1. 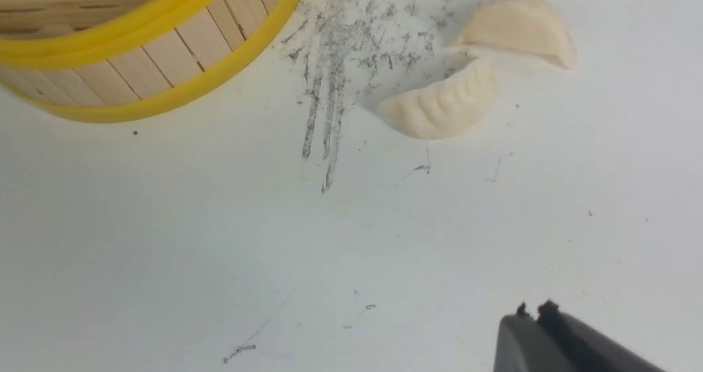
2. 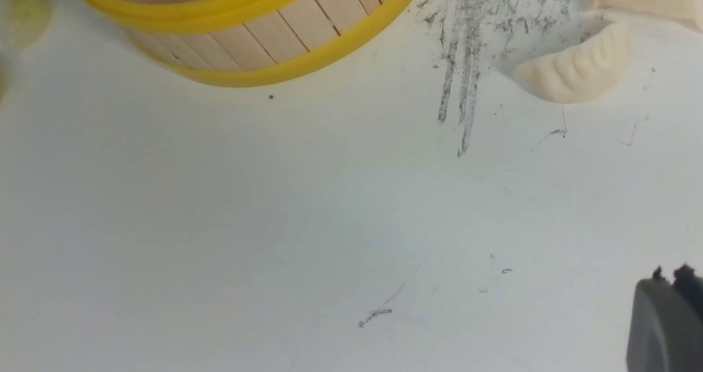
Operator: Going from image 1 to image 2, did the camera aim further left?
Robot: yes
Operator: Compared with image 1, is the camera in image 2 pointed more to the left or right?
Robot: left
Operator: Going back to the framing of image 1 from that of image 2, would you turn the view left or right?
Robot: right
